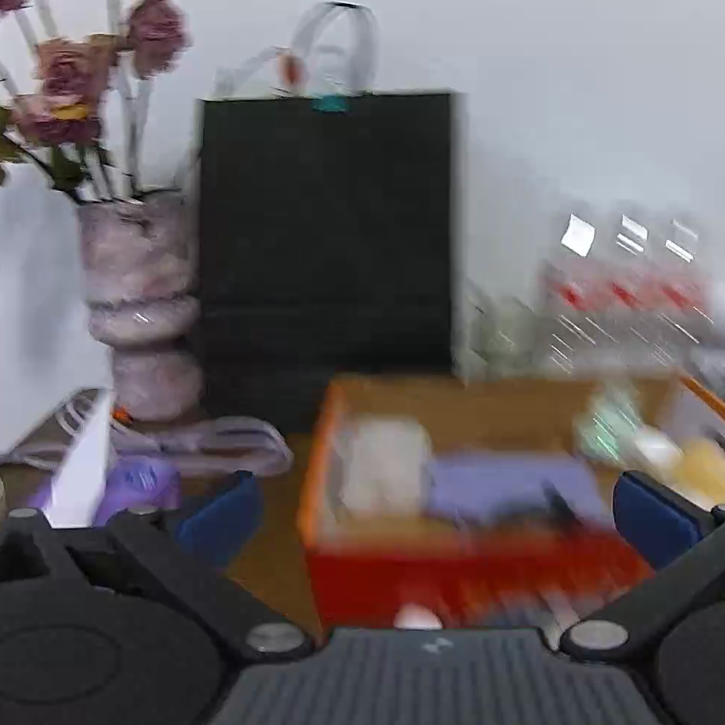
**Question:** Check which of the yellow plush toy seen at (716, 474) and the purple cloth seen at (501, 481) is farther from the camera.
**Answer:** purple cloth

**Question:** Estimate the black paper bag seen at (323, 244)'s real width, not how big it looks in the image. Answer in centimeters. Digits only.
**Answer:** 24.3

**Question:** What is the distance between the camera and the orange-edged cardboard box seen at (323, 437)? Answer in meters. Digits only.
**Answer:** 0.385

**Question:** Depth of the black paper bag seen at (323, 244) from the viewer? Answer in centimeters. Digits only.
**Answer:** 49.5

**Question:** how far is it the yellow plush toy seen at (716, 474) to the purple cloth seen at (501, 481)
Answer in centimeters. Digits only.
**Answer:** 17.2

